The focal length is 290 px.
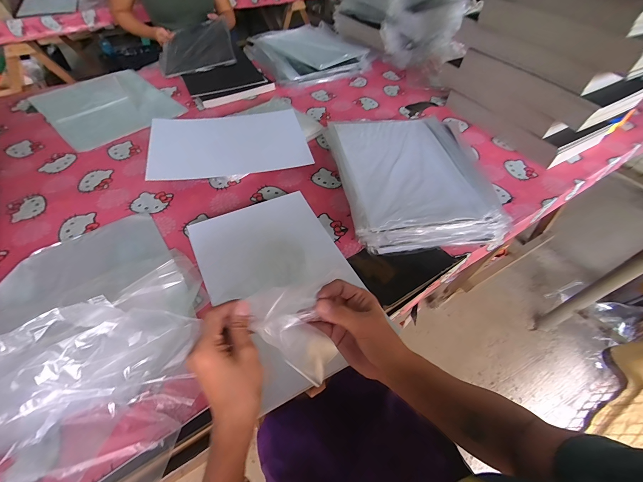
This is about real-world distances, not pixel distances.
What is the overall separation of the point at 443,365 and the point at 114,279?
154.1cm

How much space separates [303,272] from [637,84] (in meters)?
0.942

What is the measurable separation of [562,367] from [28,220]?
206.6cm

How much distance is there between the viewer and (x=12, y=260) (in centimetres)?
56.6

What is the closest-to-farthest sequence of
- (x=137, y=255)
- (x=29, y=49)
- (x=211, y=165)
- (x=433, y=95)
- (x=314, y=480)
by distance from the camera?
1. (x=314, y=480)
2. (x=137, y=255)
3. (x=211, y=165)
4. (x=433, y=95)
5. (x=29, y=49)

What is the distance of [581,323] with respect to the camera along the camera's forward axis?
4.796 feet

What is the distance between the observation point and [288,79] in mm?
1015

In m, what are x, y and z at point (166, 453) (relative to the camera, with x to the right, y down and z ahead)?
(-0.206, 0.282, 0.383)

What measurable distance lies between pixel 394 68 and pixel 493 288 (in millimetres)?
1145

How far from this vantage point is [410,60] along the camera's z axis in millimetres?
1118

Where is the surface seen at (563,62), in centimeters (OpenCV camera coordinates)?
(58.7, -43.4, 70.0)

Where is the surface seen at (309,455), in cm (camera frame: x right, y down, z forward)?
(-2.0, 37.3, 50.2)

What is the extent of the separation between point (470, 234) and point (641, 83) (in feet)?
2.010

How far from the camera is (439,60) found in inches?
45.11

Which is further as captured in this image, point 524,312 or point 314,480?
point 524,312

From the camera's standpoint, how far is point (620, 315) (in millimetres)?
1512

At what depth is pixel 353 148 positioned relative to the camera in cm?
70.4

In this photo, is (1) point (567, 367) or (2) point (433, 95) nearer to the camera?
(2) point (433, 95)

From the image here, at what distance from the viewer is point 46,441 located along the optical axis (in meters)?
0.387

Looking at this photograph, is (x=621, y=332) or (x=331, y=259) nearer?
(x=331, y=259)

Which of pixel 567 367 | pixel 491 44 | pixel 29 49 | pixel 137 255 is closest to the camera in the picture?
pixel 137 255

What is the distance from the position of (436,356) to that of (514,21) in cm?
140.7

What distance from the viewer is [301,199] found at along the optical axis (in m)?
0.647
